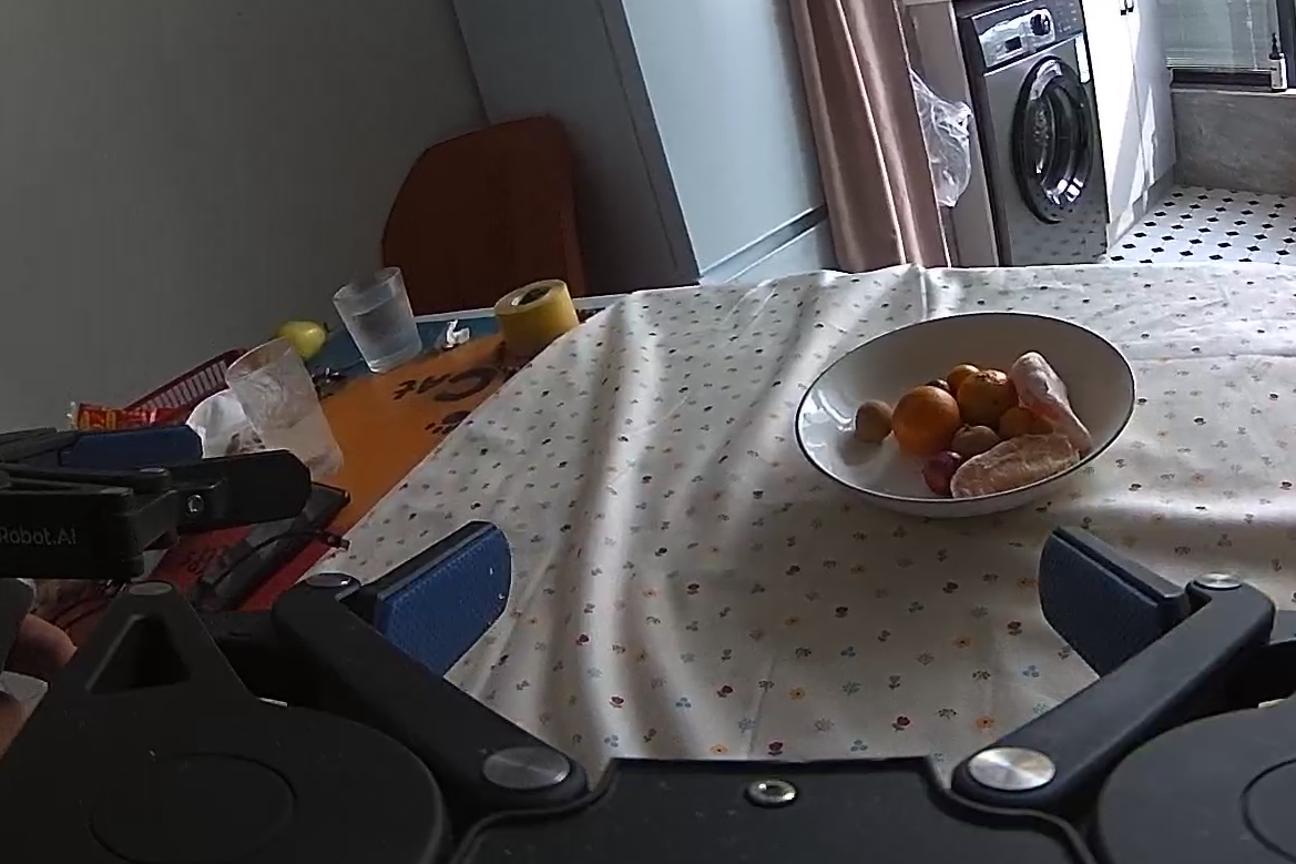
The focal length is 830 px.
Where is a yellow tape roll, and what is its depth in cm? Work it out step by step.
Location: (538, 316)
Edges: (500, 333), (573, 306)
Apparent span = √((573 − 500)² + (333 − 306)²) = 78 px
Physical span ≈ 8.0 cm
Depth = focal length × physical span ÷ apparent span = 830 × 8.0 ÷ 78 = 85.1 cm
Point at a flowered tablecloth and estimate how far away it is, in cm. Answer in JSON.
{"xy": [704, 488], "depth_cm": 53.3}
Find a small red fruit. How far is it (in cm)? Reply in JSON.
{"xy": [939, 474], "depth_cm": 45.3}
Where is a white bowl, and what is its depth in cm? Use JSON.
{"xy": [832, 405], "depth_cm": 54.1}
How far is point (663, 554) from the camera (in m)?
0.481
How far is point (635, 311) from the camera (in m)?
0.830
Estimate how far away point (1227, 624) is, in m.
0.076
